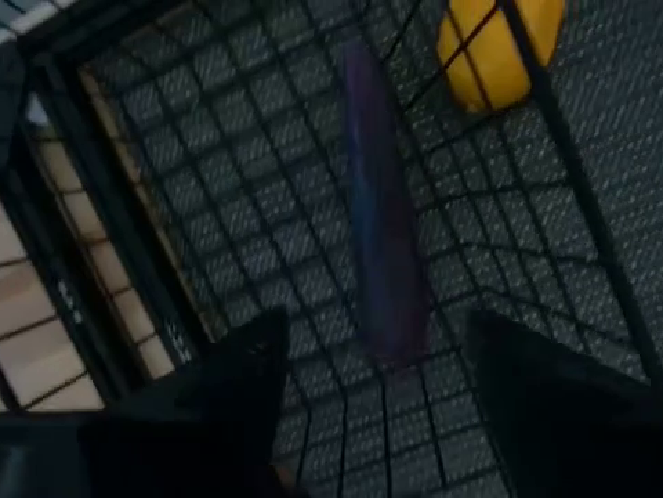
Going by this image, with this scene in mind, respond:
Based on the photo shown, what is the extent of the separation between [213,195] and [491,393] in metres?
0.223

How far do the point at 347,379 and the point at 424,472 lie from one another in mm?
79

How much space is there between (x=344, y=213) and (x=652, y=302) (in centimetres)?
18.5

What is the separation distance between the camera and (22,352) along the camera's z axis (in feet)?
1.014

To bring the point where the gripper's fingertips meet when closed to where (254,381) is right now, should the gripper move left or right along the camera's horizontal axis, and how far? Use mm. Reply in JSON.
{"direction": "left", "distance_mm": 26}

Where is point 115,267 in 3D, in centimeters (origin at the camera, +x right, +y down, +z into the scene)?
(-13.8, 1.2, 28.8)

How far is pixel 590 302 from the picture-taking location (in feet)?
0.833

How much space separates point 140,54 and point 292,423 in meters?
0.246

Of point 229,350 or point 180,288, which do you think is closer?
point 229,350

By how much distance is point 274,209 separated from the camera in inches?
10.77

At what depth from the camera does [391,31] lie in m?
0.248

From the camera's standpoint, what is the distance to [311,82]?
0.848 feet

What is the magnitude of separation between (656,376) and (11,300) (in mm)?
358

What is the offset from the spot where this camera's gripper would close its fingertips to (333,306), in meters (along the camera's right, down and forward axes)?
(-0.012, 0.015, 0.167)

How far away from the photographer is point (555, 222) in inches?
9.87

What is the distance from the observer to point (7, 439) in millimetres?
34

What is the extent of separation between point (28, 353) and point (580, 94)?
383mm

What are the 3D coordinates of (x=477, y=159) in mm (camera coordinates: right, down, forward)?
(83, -51, 252)

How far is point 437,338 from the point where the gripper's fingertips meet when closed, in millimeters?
170

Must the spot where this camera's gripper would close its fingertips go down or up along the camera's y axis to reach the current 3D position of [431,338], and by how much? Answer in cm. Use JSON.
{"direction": "down", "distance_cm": 3.4}

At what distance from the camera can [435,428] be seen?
0.912 feet

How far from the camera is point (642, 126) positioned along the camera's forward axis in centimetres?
23.7

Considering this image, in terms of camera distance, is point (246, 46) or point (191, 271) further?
point (191, 271)

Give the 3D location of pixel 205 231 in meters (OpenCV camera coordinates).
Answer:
(-0.079, -0.011, 0.282)

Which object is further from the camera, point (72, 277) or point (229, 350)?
point (72, 277)
